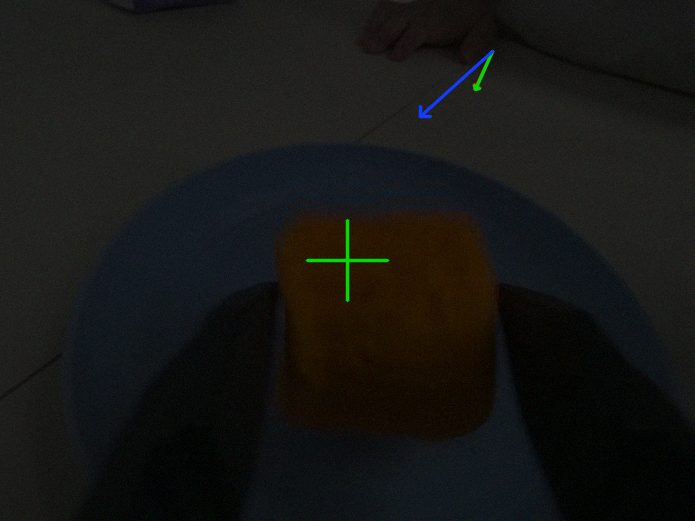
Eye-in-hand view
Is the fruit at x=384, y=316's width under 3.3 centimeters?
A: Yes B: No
B
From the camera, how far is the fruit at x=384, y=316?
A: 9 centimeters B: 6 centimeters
A
